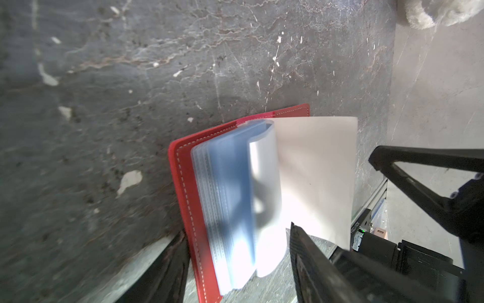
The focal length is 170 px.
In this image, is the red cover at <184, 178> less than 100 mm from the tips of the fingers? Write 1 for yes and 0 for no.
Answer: 1
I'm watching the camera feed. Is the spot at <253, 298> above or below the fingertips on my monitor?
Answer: below
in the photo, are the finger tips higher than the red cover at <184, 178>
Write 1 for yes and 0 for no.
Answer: 0
